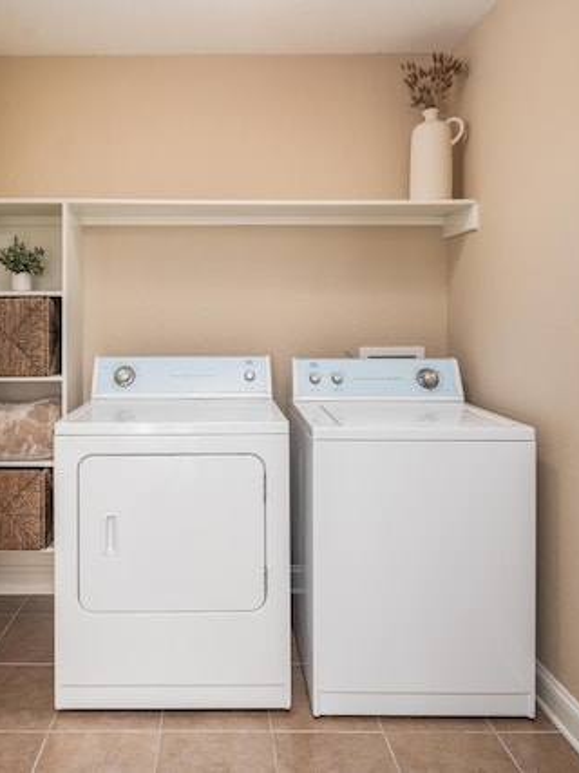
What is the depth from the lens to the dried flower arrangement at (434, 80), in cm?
244.7
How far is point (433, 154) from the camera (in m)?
2.355
